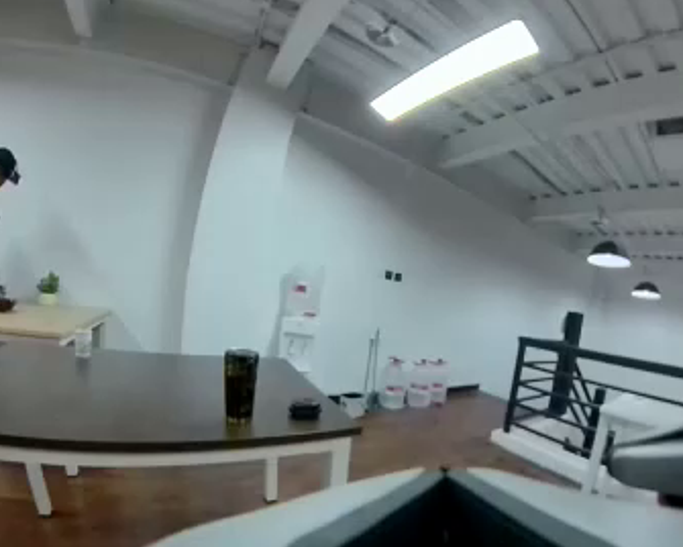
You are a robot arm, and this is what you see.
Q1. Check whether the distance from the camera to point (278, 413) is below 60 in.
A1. yep

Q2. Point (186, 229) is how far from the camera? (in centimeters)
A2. Approximately 227.3 cm.

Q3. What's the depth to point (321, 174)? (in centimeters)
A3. Looks like 265.7 cm.

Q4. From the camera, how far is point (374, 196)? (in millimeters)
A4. Maybe 2860 mm.

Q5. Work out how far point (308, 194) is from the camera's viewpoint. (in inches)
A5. Roughly 103.6 in.

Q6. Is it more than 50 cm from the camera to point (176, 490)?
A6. yep

